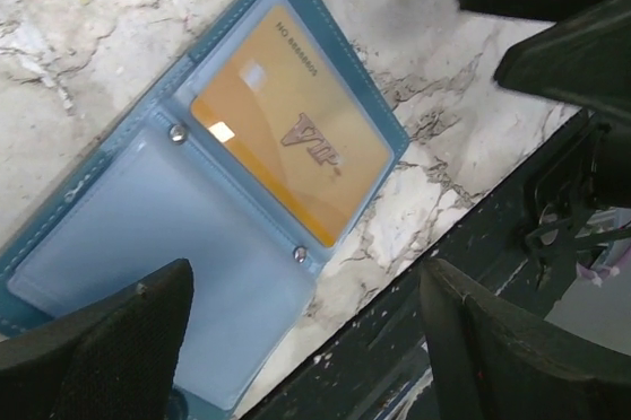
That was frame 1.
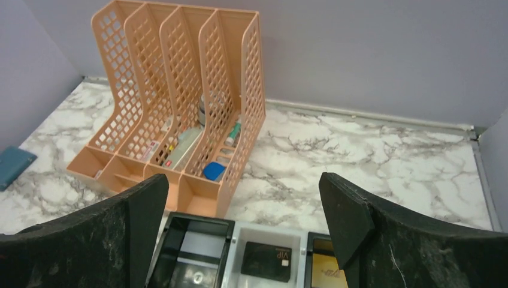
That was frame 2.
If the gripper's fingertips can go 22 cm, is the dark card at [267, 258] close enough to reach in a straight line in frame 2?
No.
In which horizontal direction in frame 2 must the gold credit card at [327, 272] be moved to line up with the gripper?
Left.
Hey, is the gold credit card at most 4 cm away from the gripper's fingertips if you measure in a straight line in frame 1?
No.
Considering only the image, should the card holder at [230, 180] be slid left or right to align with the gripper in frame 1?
Right.
